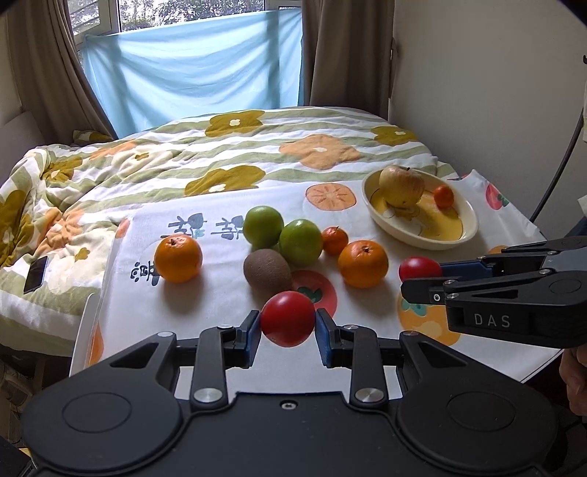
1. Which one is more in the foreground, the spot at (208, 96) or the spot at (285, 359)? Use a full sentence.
Looking at the spot at (208, 96) and the spot at (285, 359), the camera sits closer to the spot at (285, 359).
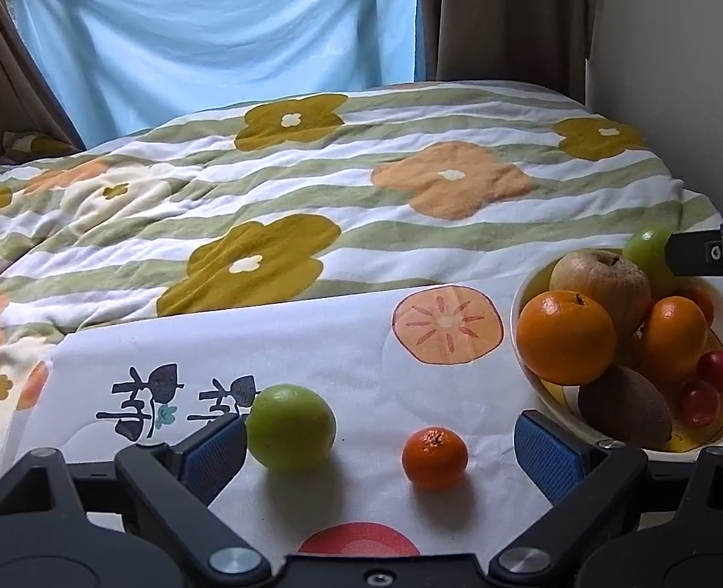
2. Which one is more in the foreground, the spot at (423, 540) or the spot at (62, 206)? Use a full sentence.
Looking at the spot at (423, 540) and the spot at (62, 206), the camera sits closer to the spot at (423, 540).
